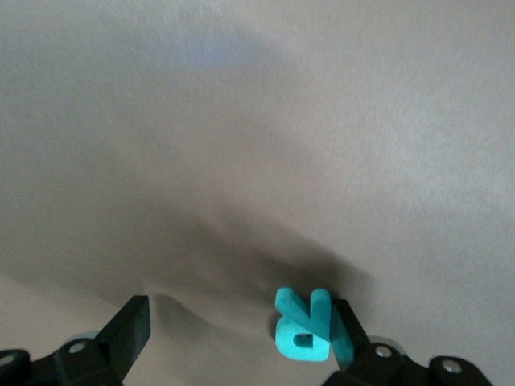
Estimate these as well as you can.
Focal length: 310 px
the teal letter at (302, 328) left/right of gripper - right
